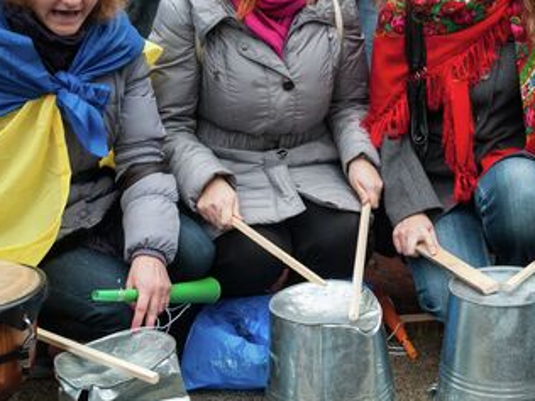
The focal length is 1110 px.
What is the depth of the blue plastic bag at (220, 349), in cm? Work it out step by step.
Opposite edges: (225, 299), (225, 390)
Actual span ≈ 24.2 cm
Apparent span = 390 − 299 = 91 px
Depth = focal length × actual span ÷ apparent span = 1110 × 24.2 ÷ 91 = 295.2 cm
